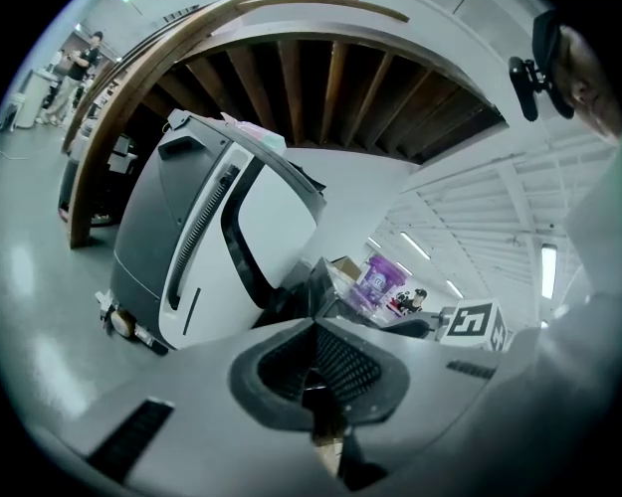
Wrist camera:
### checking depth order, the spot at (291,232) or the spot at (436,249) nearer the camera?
The spot at (291,232)

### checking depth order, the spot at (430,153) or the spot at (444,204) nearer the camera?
The spot at (430,153)

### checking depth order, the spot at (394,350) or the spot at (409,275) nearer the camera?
The spot at (394,350)

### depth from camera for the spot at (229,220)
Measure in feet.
About 1.3 feet

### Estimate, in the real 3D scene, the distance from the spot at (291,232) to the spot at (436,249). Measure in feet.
About 14.9 feet

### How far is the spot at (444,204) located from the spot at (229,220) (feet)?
About 9.9 feet

